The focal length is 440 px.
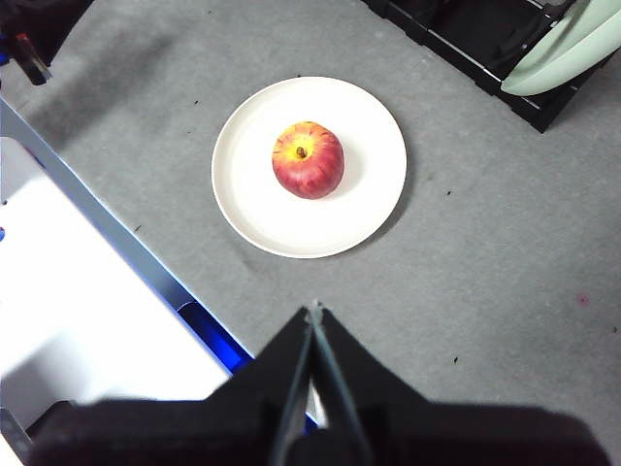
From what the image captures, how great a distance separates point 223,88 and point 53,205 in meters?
0.23

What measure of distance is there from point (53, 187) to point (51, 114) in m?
0.09

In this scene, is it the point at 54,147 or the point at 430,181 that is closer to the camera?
the point at 430,181

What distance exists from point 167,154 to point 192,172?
3.7 centimetres

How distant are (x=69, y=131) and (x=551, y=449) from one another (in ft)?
1.85

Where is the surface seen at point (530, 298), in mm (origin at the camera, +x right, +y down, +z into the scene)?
(201, 63, 416)

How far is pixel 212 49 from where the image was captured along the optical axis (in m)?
0.52

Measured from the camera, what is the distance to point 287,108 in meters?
0.48

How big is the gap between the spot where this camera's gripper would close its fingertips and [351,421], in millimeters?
56

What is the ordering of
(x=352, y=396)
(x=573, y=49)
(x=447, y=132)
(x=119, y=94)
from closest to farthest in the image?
(x=352, y=396) < (x=573, y=49) < (x=447, y=132) < (x=119, y=94)

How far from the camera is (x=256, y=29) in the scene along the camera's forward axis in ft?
1.72

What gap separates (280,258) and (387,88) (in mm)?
224

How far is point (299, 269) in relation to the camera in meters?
0.44

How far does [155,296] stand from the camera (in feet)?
1.45

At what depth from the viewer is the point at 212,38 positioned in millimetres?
525

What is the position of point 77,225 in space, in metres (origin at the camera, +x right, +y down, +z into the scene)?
(-0.257, -0.006, 0.470)

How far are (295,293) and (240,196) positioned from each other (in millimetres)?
118

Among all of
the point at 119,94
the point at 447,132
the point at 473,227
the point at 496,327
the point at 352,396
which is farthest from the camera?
the point at 119,94

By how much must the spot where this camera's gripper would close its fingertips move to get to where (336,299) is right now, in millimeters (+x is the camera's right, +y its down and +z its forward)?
(18, 41, 298)

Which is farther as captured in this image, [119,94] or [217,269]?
[119,94]

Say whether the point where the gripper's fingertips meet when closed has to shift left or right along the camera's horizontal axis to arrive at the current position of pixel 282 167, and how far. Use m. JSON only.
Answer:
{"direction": "left", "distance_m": 0.033}

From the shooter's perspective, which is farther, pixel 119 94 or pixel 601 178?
pixel 119 94

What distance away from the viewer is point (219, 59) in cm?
51.6

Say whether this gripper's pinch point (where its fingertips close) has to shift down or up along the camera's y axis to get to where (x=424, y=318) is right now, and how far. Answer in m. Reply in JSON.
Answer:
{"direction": "down", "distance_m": 0.058}

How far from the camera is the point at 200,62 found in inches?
20.34

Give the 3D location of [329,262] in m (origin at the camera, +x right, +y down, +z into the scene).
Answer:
(0.011, 0.032, 0.443)

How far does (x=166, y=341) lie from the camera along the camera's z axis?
429mm
